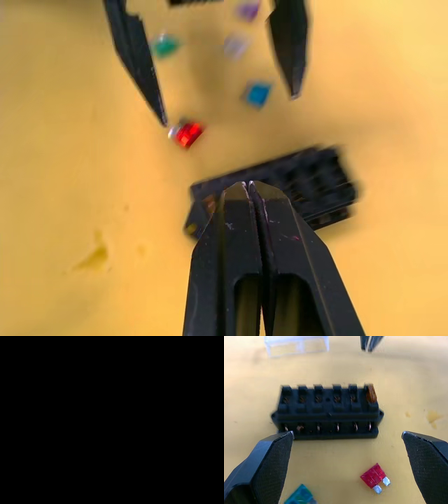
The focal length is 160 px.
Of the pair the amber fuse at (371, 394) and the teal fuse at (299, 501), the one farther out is the amber fuse.
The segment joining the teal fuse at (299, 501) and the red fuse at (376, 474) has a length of 64 mm.
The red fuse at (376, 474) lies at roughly 133 mm from the camera.
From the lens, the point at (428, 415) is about 177 mm away.
